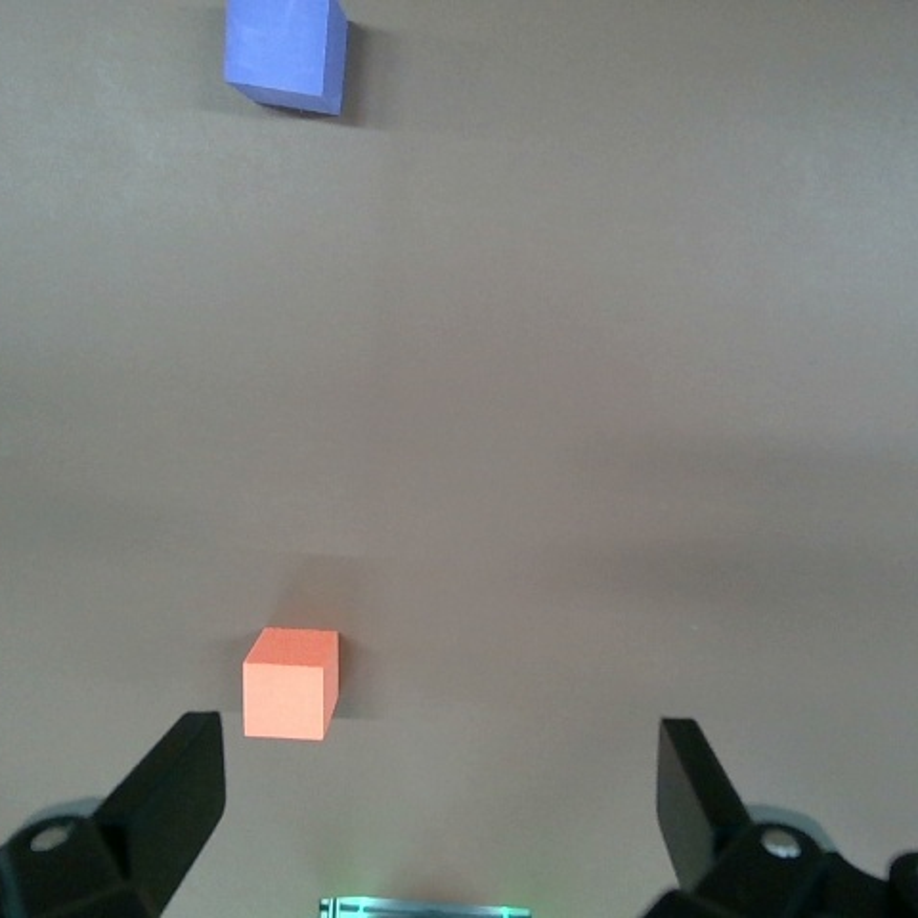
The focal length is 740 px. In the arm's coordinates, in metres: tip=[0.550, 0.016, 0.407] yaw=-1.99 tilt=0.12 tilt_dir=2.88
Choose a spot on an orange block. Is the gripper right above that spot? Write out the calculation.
Orange block: at (289, 674)
Spot straight below the gripper: (465, 414)
Error right in the picture ≈ -0.134 m
Error up in the picture ≈ -0.186 m
Picture right, in the arm's axes = (cos(yaw), sin(yaw)) = (cos(-1.99), sin(-1.99)) = (-0.407, -0.913)
Picture up, in the arm's axes = (-sin(yaw), cos(yaw)) = (0.913, -0.407)
Move = error right × picture right + error up × picture up = -0.134 × (-0.407, -0.913) + (-0.186) × (0.913, -0.407) = (-0.115, 0.198) m
Goal = tip + move = (0.550, 0.016) + (-0.115, 0.198) = (0.435, 0.214) m
Length of the move = √((-0.115)² + 0.198²) = 0.229 m
Lined up (within 0.02 m)? 0.229 ≥ 0.02, so no
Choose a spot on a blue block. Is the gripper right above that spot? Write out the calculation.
Blue block: at (285, 56)
Spot straight below the gripper: (465, 414)
Error right in the picture ≈ -0.104 m
Error up in the picture ≈ 0.231 m
Picture right, in the arm's axes = (cos(yaw), sin(yaw)) = (cos(-1.99), sin(-1.99)) = (-0.407, -0.913)
Picture up, in the arm's axes = (-sin(yaw), cos(yaw)) = (0.913, -0.407)
Move = error right × picture right + error up × picture up = -0.104 × (-0.407, -0.913) + 0.231 × (0.913, -0.407) = (0.253, 0.001) m
Goal = tip + move = (0.550, 0.016) + (0.253, 0.001) = (0.803, 0.017) m
Length of the move = √(0.253² + 0.001²) = 0.253 m
Lined up (within 0.02 m)? 0.253 ≥ 0.02, so no
